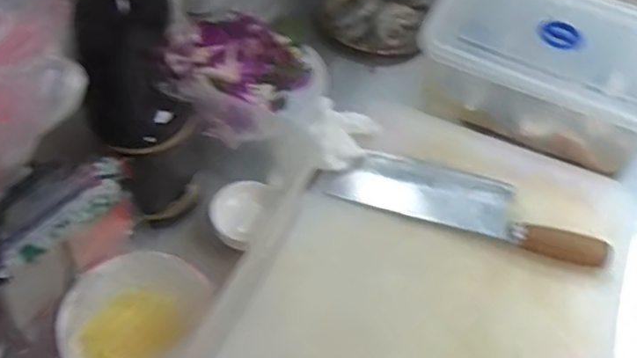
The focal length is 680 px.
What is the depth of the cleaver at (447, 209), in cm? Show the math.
Opposite edges: (325, 170), (612, 250)
Real size ≈ 33.0 cm
Size in the image = √((612 - 325)² + (250 - 170)²) = 298 px
Depth = focal length × real size / size in the image = 680 × 33.0 / 298 = 75.3 cm
